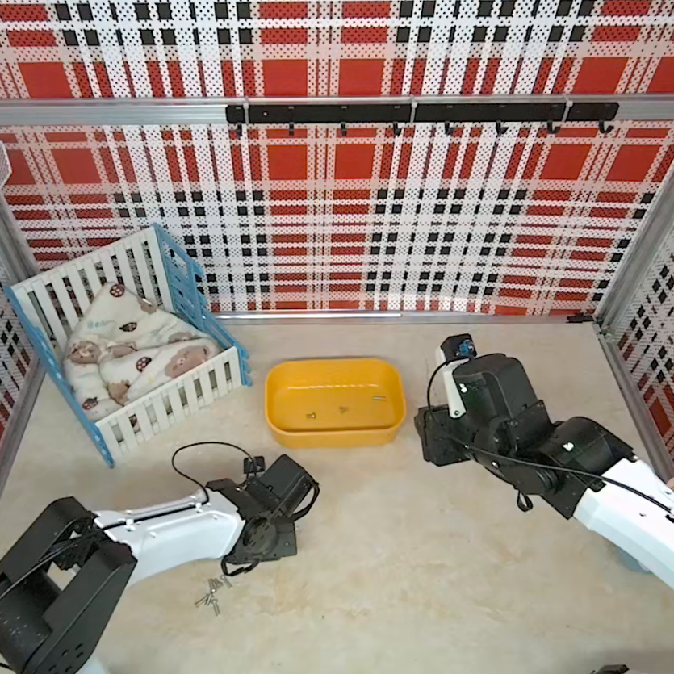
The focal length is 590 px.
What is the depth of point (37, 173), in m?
1.024
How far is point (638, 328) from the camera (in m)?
1.179
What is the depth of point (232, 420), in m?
1.067
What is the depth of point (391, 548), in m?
0.932
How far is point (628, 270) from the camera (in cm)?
116.0
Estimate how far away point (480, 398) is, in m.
0.581
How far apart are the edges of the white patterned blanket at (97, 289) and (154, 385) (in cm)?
21.6
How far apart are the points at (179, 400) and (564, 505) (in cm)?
68.4
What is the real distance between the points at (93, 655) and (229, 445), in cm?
38.4
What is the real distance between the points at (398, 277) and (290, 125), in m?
0.438
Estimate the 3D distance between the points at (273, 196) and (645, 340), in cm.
77.3
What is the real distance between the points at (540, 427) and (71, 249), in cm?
94.9
